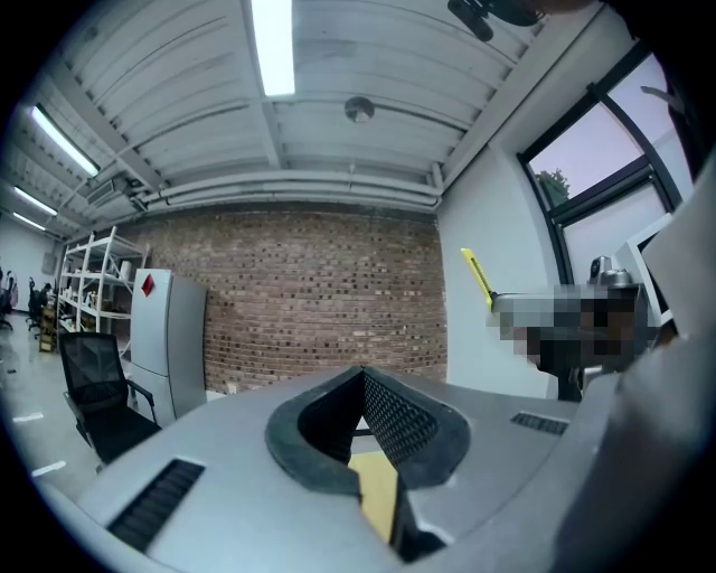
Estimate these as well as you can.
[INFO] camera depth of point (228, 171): 1.446 m
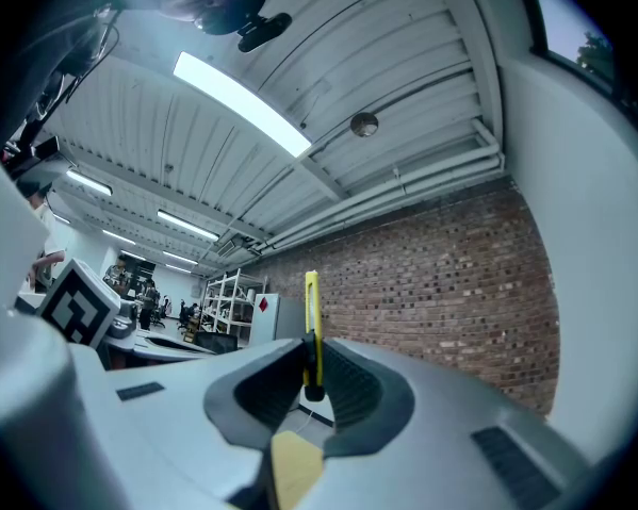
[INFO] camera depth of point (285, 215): 2.561 m
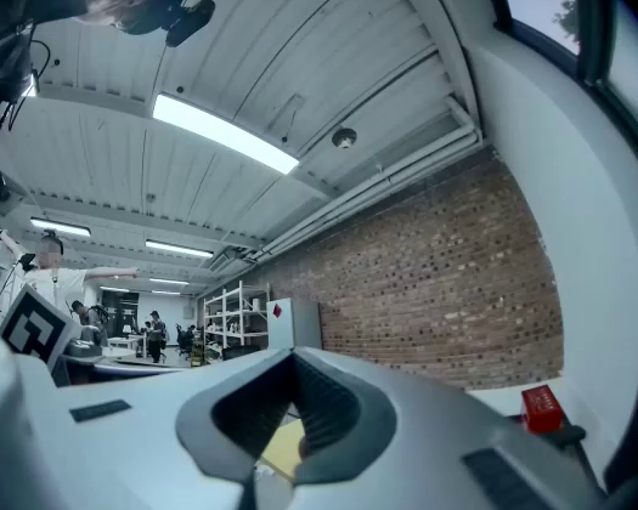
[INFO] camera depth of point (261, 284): 3.637 m
